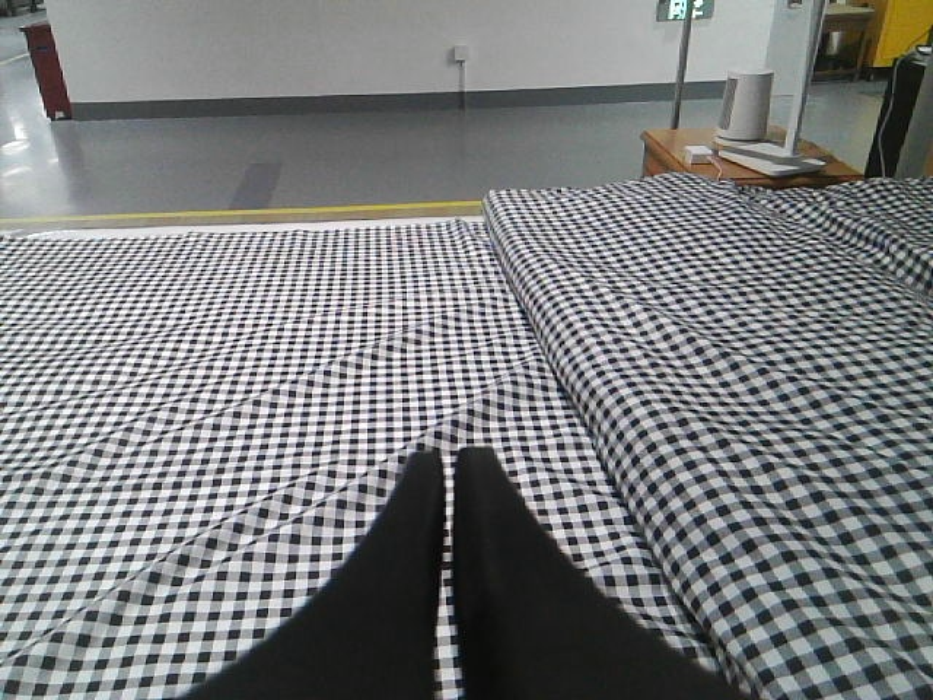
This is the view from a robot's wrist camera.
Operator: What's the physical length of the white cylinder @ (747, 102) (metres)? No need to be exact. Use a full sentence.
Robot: Lengthwise, the white cylinder @ (747, 102) comes in at around 0.17 m.
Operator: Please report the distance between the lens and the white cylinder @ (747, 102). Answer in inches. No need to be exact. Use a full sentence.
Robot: Measured from the camera, the white cylinder @ (747, 102) is 75 in away.
